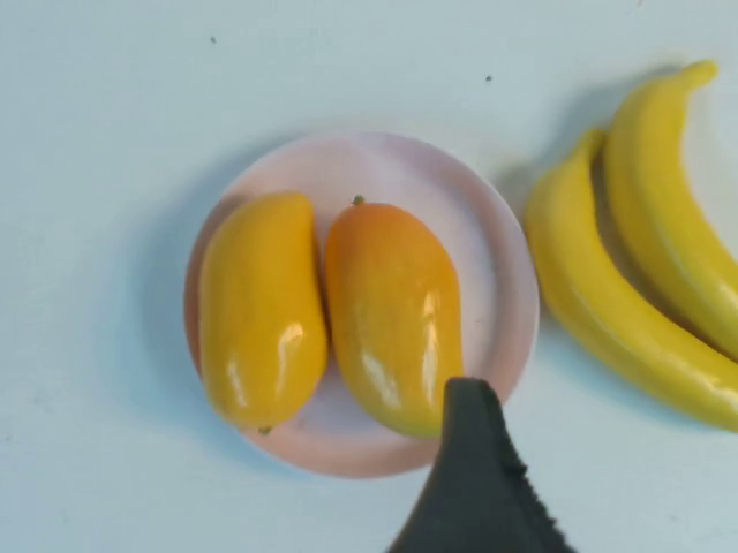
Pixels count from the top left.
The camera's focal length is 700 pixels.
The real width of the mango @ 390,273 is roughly 6.3cm.
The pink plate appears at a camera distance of 37.4cm.
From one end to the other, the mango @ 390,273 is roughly 11.1cm.
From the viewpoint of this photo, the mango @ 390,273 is 32.1cm away.
